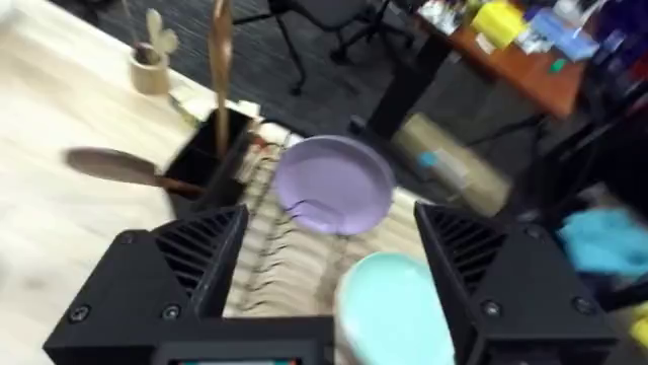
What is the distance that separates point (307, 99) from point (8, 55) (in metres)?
1.500

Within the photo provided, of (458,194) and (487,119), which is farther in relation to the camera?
(487,119)

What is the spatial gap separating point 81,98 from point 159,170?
0.177 metres

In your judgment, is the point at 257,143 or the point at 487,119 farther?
the point at 487,119

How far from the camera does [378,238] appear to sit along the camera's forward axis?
620 mm

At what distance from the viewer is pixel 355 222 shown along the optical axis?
56.6cm

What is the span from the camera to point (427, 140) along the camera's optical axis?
190.5 cm

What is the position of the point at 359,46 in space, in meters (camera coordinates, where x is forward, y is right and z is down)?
(2.501, 0.213, -0.886)

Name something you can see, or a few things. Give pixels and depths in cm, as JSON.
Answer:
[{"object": "plate", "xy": [334, 185], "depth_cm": 55.8}]

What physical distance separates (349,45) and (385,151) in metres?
0.840

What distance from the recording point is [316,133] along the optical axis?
1896 mm

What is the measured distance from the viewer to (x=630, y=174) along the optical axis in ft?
6.593

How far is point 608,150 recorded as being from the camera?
2110 millimetres

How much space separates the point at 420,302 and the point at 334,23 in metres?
1.610

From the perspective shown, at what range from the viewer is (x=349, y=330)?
17.88 inches

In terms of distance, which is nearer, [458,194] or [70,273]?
[70,273]

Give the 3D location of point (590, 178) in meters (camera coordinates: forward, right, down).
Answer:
(2.185, 1.551, 0.010)

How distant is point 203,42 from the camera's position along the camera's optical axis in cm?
203.8
